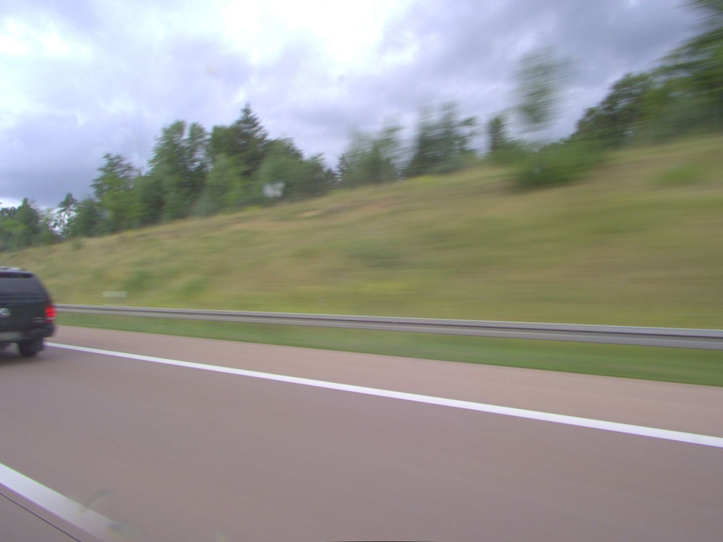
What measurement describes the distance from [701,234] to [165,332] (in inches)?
673

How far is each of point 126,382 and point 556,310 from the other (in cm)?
1045

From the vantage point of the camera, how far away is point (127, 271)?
97.8ft

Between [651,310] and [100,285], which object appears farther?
[100,285]

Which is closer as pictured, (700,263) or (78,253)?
(700,263)

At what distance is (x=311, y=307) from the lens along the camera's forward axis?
16.3 m

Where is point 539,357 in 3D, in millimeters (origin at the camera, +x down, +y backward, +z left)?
(1580, -8280, -3387)

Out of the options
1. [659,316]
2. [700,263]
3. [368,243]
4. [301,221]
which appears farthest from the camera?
[301,221]

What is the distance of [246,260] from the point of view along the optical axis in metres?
24.6

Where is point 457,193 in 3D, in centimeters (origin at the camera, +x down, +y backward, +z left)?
(-418, -2467, -539)

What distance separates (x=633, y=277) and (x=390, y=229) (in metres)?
11.7

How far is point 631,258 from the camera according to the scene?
13.6 m

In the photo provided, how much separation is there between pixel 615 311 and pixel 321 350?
7778 millimetres

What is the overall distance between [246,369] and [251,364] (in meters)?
0.54

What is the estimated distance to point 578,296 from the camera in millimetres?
12421

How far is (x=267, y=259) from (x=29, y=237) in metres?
63.5

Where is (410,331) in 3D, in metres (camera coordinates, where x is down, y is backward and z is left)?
(1.30, -9.78, -1.08)

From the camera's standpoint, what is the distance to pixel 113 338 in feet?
41.7

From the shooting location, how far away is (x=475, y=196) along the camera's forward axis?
22997mm

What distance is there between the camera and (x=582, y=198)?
60.8ft

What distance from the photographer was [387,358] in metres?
9.11

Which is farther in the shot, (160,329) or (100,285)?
(100,285)

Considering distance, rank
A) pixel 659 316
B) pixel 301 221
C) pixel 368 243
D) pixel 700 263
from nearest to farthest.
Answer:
pixel 659 316 → pixel 700 263 → pixel 368 243 → pixel 301 221
